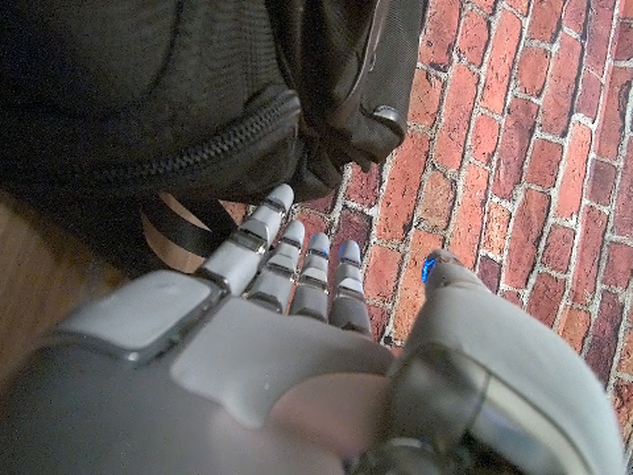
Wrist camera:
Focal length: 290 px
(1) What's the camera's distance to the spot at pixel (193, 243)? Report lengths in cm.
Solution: It's 28.7 centimetres away.
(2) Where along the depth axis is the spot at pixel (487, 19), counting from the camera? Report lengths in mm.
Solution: The camera is 540 millimetres from the spot at pixel (487, 19).
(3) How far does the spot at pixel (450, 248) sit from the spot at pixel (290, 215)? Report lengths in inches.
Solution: I get 11.5 inches.
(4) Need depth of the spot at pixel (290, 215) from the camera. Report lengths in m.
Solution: About 0.495 metres from the camera.
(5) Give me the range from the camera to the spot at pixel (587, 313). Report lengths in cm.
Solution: That's 53.3 centimetres.
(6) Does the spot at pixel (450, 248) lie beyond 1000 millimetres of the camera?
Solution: no
